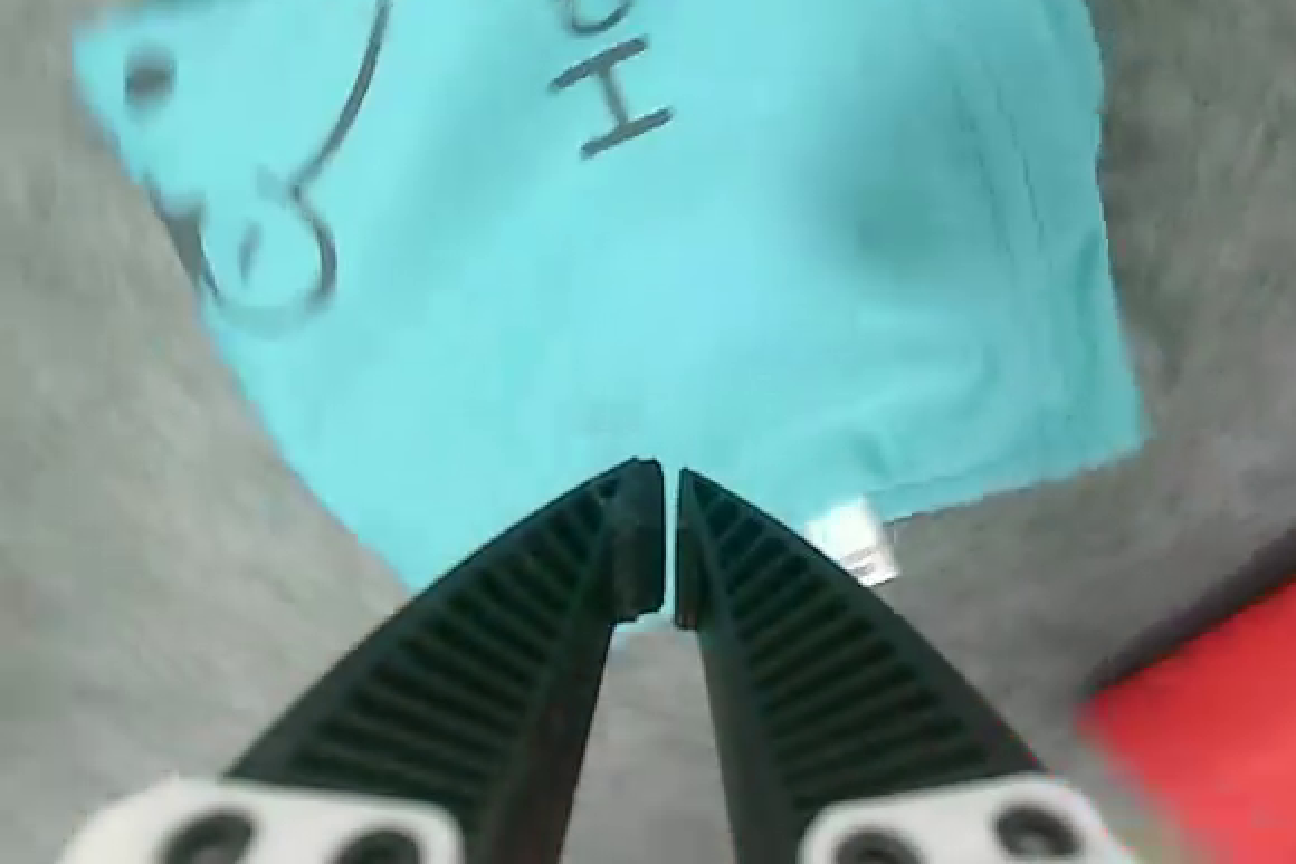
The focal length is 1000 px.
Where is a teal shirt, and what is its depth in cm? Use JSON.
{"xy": [671, 173], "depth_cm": 19.4}
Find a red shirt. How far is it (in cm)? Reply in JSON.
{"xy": [1294, 706], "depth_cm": 22.3}
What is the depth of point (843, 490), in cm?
21.0
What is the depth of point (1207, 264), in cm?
21.3
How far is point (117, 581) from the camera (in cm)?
23.4
